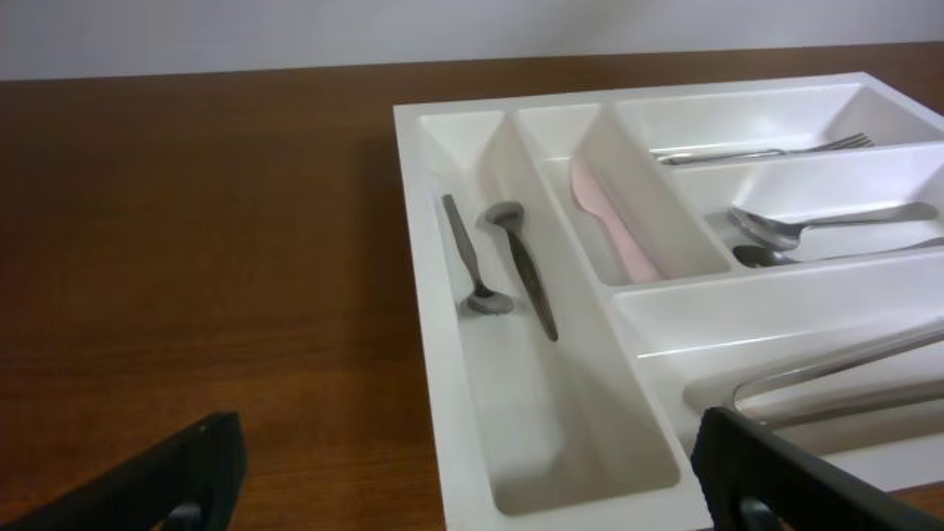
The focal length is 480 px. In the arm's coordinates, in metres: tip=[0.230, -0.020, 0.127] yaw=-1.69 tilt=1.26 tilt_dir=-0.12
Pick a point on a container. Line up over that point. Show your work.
Container: at (419, 266)
Spot straight below the gripper: below the picture
Error right in the picture ≈ -0.028 m
Error up in the picture ≈ 0.140 m
Picture right, in the arm's axes = (cos(yaw), sin(yaw)) = (cos(-1.69), sin(-1.69)) = (-0.119, -0.993)
Picture up, in the arm's axes = (-sin(yaw), cos(yaw)) = (0.993, -0.119)
Move = error right · picture right + error up · picture up = -0.028 · (-0.119, -0.993) + 0.140 · (0.993, -0.119) = (0.142, 0.011) m
Target = tip + move = (0.230, -0.020) + (0.142, 0.011) = (0.372, -0.009) m
Length of the move = √(0.142² + 0.011²) = 0.142 m
Lined up before the move (within 0.02 m)? 0.142 ≥ 0.02, so no
